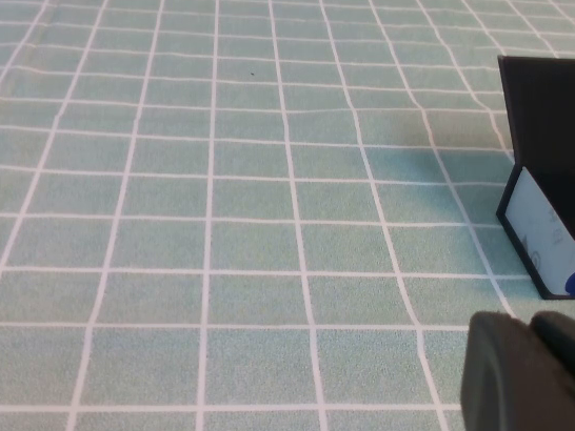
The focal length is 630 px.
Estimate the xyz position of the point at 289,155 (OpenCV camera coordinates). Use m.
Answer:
(0.001, -0.038, 0.403)

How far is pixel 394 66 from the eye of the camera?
20.51 inches

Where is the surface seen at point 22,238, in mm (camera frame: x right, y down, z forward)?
(-134, 12, 322)

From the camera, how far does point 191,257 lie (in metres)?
0.321

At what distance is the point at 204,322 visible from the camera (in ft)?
0.943

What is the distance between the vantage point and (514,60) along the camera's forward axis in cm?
36.9

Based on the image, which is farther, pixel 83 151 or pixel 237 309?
pixel 83 151

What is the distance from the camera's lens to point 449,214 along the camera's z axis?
0.366 m

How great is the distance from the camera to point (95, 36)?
518 millimetres

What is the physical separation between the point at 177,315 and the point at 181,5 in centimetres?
38.3

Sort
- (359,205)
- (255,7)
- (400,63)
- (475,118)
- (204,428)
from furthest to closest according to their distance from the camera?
(255,7) > (400,63) > (475,118) > (359,205) > (204,428)

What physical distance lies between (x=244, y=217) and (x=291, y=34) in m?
0.263

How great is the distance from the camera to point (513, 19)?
24.71 inches

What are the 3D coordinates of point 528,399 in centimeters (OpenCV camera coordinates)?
(3.3, 2.5, 8.8)

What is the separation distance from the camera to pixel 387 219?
1.177ft

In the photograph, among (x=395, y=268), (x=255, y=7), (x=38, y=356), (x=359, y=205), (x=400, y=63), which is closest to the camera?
(x=38, y=356)

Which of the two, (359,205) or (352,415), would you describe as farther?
(359,205)

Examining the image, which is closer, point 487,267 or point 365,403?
point 365,403

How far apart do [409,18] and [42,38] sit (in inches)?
12.93

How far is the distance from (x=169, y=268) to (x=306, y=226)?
0.080 m

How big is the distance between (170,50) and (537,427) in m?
0.472

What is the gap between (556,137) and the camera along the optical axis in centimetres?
35.0

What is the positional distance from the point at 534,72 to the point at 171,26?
1.016 feet
